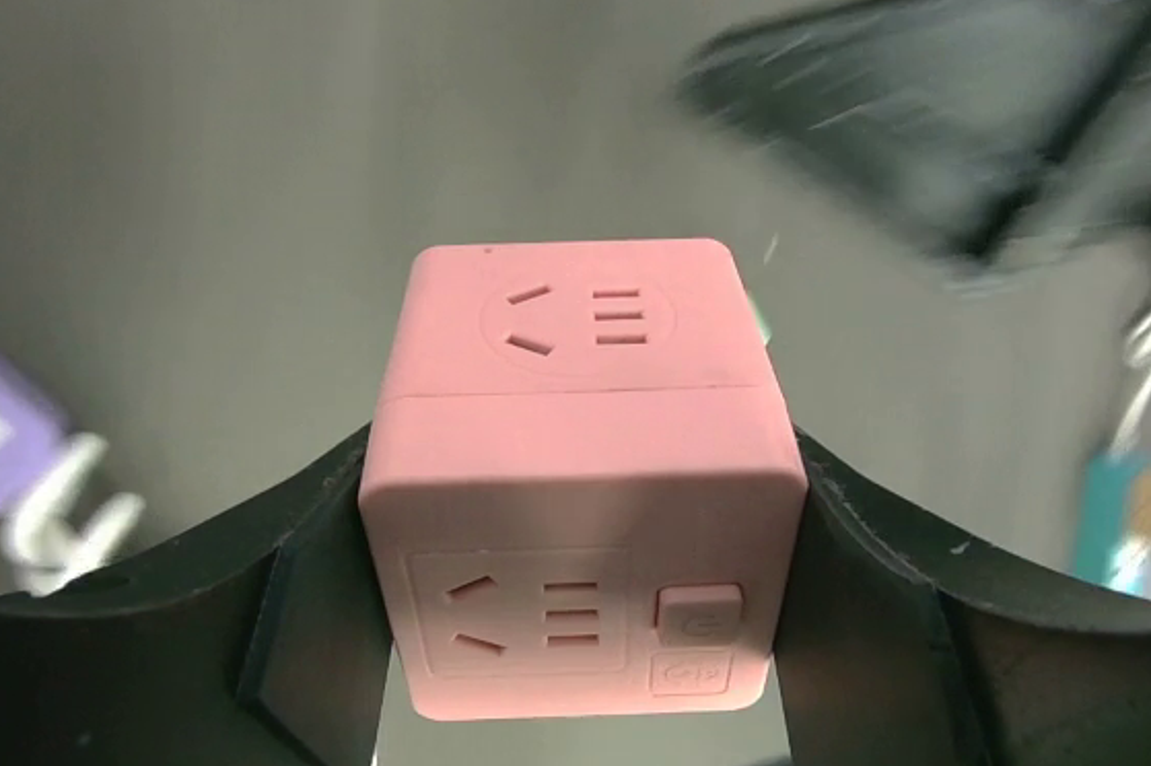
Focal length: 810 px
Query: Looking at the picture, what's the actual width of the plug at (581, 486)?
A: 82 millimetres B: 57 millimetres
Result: B
